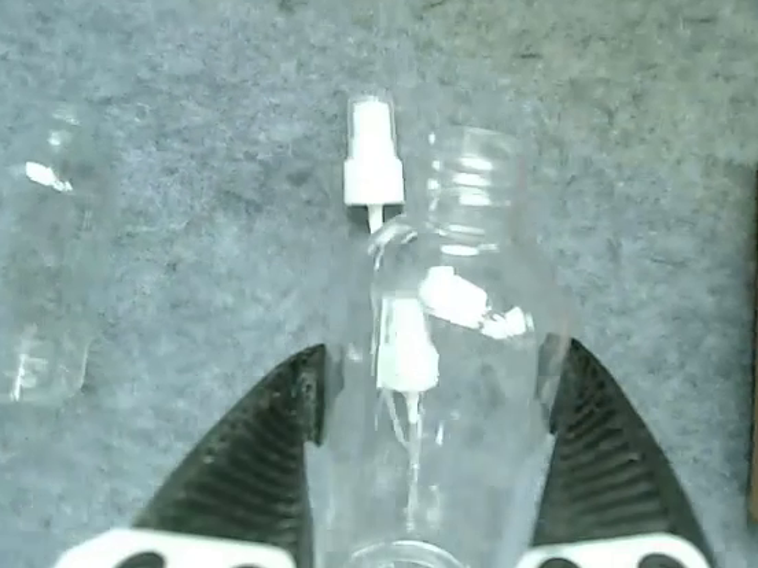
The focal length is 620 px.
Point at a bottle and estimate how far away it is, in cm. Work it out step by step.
Location: (56, 190)
Edges: (56, 106), (56, 404)
Span in pixels = 404 − 106 = 298 px
True span ≈ 12.1 cm
Distance = focal length × true span ÷ span in pixels = 620 × 12.1 ÷ 298 = 25.2 cm
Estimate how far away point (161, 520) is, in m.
0.08
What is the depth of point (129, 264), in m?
0.25
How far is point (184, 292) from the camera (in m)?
0.25
